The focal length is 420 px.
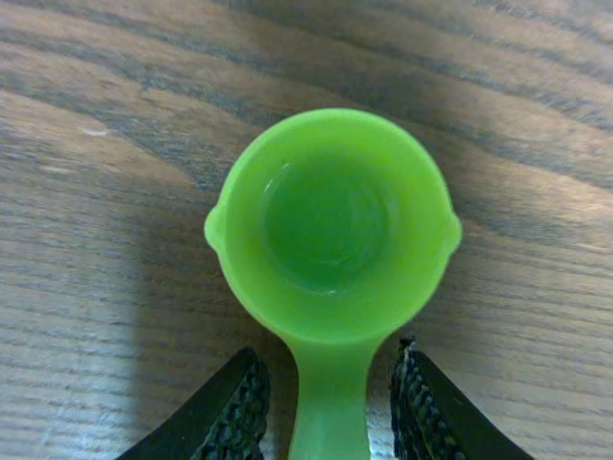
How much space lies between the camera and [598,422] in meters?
0.106

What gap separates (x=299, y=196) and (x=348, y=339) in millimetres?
33

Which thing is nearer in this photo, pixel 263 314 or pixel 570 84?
pixel 263 314

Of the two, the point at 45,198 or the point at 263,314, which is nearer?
the point at 263,314

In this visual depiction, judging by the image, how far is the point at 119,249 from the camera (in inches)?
3.98

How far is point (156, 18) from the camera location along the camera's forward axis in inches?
4.04

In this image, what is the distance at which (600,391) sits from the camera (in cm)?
10.7

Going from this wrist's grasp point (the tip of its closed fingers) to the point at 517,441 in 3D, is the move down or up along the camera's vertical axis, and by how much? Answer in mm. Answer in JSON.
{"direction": "down", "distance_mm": 22}

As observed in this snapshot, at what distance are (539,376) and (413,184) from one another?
6.6cm

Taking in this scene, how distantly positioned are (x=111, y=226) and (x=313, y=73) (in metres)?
0.061

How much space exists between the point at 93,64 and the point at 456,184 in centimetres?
9.4

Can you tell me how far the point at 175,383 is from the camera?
101mm

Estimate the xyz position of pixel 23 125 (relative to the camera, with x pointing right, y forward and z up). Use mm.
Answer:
(-66, 101, 24)

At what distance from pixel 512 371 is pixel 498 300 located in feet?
0.062

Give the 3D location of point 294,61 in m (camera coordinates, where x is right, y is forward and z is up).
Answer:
(-0.003, 0.104, 0.042)

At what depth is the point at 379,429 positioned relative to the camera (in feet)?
0.340

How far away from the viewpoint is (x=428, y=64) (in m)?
0.106

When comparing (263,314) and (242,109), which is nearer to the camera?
(263,314)

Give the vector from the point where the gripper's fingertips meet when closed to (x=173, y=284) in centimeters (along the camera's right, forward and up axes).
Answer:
(-3.7, 0.6, 2.1)

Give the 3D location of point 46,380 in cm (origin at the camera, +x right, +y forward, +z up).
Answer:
(-6.0, 10.0, -3.5)

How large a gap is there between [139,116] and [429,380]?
88 millimetres

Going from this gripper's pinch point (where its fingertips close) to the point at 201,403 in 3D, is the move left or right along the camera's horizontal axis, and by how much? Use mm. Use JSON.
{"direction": "left", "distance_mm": 23}

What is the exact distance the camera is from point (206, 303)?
10.2 centimetres

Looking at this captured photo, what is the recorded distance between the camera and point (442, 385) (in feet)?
0.246

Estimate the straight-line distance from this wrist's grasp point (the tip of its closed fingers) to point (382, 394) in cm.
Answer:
1.8
